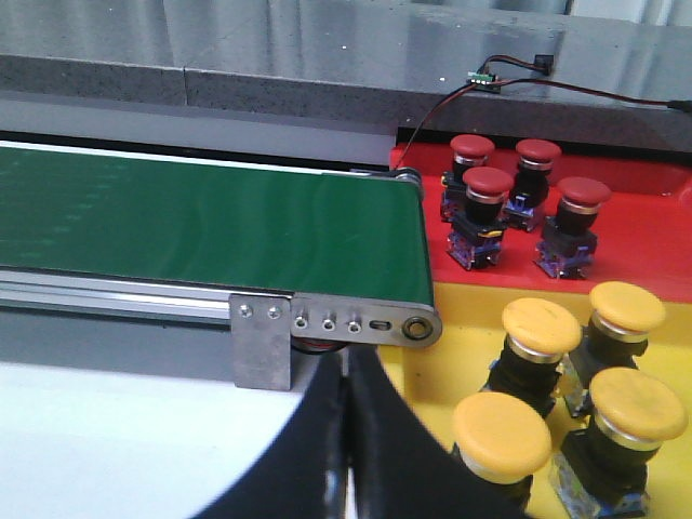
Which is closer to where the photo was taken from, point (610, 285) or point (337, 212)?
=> That would be point (610, 285).
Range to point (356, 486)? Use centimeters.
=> About 9.1 cm.
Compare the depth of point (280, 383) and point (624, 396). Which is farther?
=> Point (280, 383) is more distant.
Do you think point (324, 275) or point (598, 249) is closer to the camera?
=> Looks like point (324, 275).
